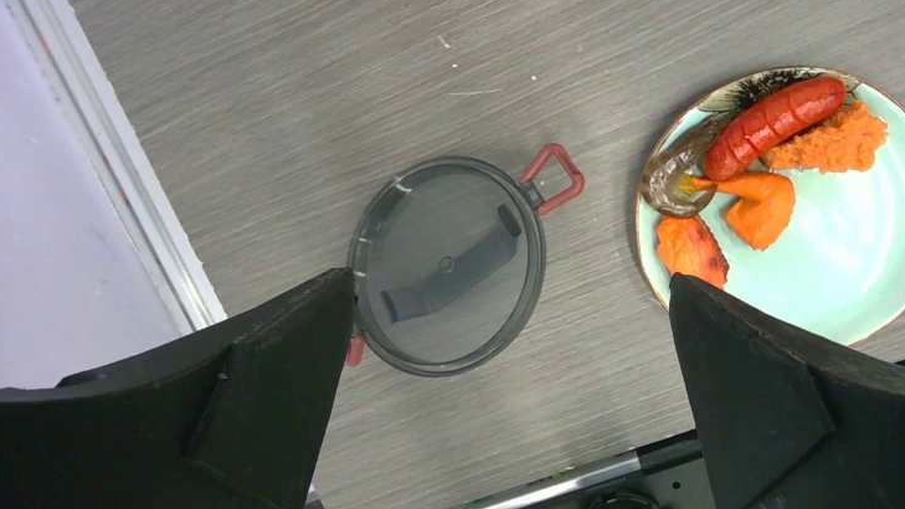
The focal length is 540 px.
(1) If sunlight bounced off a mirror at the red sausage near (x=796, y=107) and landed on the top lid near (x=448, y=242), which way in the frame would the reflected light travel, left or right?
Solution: left
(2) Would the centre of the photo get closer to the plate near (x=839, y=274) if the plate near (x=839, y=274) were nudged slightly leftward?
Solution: yes
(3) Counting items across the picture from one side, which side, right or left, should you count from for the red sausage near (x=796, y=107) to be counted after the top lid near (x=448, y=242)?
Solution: left
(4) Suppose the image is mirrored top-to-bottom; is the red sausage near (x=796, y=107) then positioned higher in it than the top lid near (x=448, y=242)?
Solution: no
